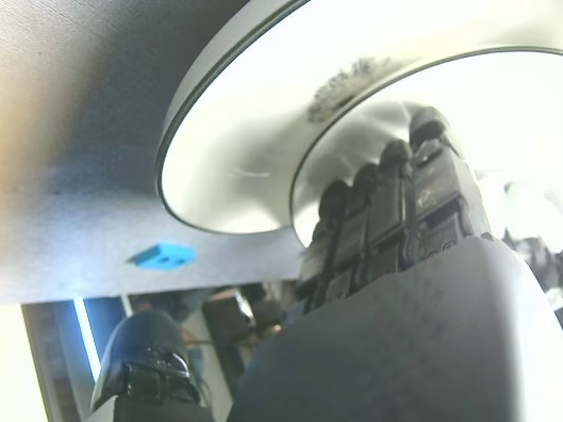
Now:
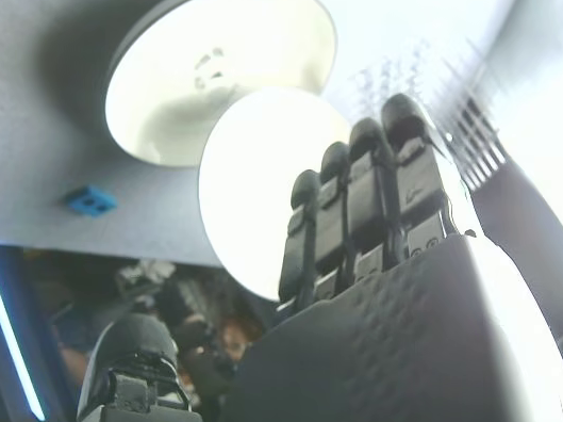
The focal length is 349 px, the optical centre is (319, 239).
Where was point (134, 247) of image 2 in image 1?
[218, 279]
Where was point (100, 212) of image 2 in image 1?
[178, 265]
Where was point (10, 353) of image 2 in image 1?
[91, 375]
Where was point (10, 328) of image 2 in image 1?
[93, 347]
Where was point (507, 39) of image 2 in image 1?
out of view
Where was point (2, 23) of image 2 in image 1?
out of view
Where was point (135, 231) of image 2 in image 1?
[220, 269]
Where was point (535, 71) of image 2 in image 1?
out of view
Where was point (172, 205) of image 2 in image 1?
[263, 243]
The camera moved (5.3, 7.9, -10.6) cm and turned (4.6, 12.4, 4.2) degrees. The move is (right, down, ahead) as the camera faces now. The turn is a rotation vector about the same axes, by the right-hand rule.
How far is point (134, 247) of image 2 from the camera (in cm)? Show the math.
In image 1: (218, 279)
Lens distortion: small
Corrected for the turn = (218, 279) rotated by (-4.6, -12.4, -4.2) degrees = (132, 324)
Disparity in y = 324 − 247 = 77 px
Pixels from centre = 324 − 239 = 85 px
Depth = (focal length × move down − pixels from centre × move ahead) / disparity = (349 × 7.9 − 85 × (-10.6)) / 77 = (2757.1 − (-901)) / 77 = 3658.1 / 77 = 47.5 cm
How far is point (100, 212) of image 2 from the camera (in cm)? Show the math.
In image 1: (178, 265)
Lens distortion: small
Corrected for the turn = (178, 265) rotated by (-4.6, -12.4, -4.2) degrees = (82, 313)
Disparity in y = 313 − 212 = 101 px
Pixels from centre = 313 − 239 = 74 px
Depth = (focal length × move down − pixels from centre × move ahead) / disparity = (349 × 7.9 − 74 × (-10.6)) / 101 = (2757.1 − (-784.4)) / 101 = 3541.5 / 101 = 35.1 cm
